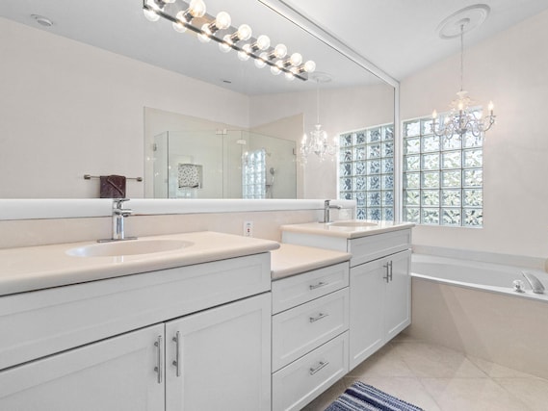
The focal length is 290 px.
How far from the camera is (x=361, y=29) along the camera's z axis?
7.90 ft

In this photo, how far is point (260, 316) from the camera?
1127 mm

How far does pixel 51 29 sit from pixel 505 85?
3305mm

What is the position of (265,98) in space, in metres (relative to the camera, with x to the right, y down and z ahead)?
(-0.06, -0.71, 1.91)

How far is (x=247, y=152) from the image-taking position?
5.92ft

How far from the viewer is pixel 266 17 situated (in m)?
1.88

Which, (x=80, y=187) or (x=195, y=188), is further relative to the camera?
(x=195, y=188)

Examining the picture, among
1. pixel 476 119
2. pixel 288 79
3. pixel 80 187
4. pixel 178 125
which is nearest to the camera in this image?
pixel 80 187

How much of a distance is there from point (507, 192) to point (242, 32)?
2620mm

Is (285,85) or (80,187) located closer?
(80,187)

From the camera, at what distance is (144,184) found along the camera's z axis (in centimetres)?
138

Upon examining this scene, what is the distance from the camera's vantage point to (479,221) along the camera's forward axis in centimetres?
276

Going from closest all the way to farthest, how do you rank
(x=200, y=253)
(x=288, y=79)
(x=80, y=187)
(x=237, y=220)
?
(x=200, y=253) < (x=80, y=187) < (x=237, y=220) < (x=288, y=79)

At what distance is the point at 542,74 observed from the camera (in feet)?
7.79

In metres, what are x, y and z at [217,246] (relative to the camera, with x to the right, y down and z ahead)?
(-0.21, 0.15, 1.06)

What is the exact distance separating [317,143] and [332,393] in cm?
173

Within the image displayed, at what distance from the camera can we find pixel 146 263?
813mm

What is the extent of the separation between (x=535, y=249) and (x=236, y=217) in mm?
2600

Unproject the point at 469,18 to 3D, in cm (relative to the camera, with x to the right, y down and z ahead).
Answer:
(163, -156, 237)

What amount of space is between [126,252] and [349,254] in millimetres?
1090

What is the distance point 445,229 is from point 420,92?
1.49 m

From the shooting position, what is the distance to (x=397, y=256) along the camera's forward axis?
201 centimetres

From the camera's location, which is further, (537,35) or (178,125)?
(537,35)
